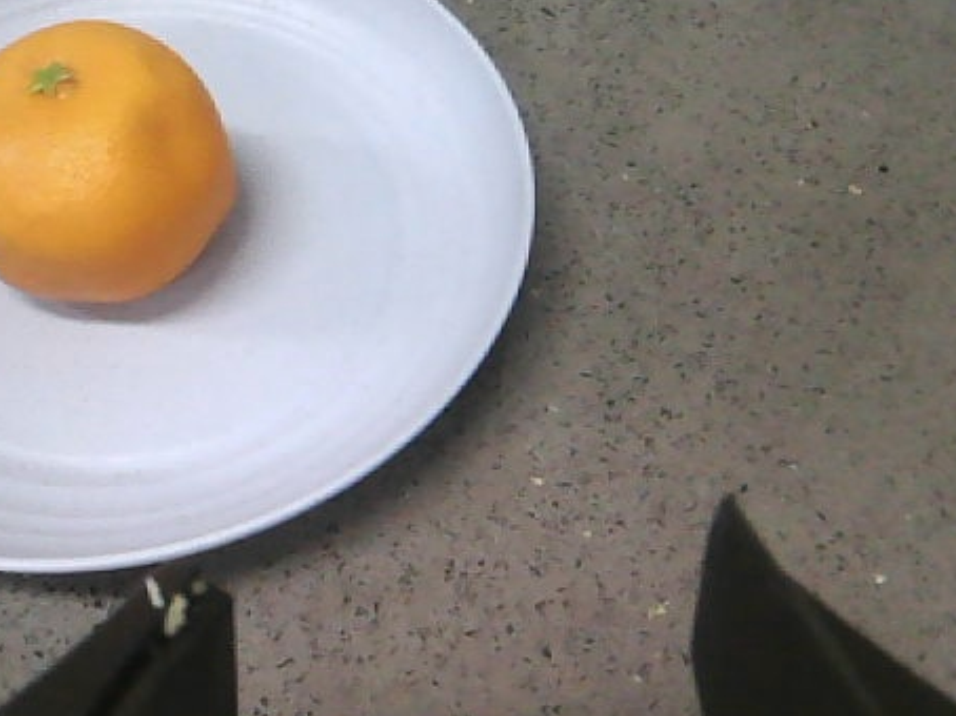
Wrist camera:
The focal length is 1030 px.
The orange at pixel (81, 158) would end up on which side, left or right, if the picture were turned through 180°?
right

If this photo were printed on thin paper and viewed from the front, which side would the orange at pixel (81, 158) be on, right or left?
left

